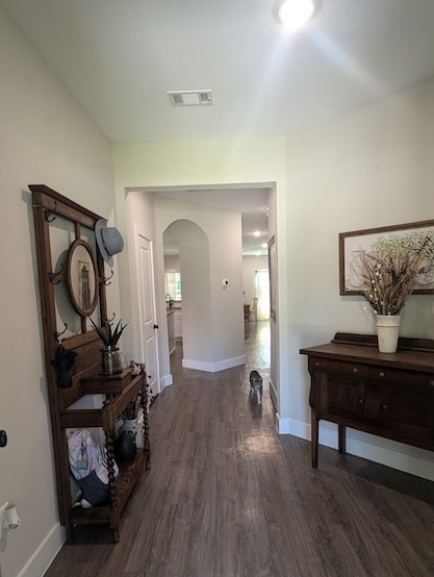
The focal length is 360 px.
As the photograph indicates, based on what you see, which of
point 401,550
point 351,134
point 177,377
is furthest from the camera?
point 177,377

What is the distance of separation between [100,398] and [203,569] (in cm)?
128

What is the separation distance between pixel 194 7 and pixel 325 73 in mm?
955

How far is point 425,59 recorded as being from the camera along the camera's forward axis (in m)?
2.33

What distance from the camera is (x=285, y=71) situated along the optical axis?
93.6 inches

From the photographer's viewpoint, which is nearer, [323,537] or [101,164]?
[323,537]

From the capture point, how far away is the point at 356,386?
93.2 inches

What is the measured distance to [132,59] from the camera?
2.21m

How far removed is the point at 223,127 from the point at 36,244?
6.12ft

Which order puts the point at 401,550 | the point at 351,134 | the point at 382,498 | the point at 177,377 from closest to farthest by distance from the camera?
the point at 401,550
the point at 382,498
the point at 351,134
the point at 177,377

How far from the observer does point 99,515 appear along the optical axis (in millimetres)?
1882

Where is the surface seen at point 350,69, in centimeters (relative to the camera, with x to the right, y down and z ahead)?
(81, -130, 240)

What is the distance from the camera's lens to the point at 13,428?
1.53 metres

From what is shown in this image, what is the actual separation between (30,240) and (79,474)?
130cm

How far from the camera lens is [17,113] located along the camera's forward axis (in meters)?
1.83

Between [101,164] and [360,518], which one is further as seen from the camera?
[101,164]

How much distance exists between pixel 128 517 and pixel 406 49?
318 cm

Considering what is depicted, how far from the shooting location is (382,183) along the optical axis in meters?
2.75

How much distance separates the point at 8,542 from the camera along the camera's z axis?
4.66 ft

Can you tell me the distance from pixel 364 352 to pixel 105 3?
2.39 metres

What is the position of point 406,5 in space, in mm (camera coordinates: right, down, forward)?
(888, -1296, 1882)

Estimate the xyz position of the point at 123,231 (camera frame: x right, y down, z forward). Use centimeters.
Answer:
(-82, -46, 326)

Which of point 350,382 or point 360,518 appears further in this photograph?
point 350,382
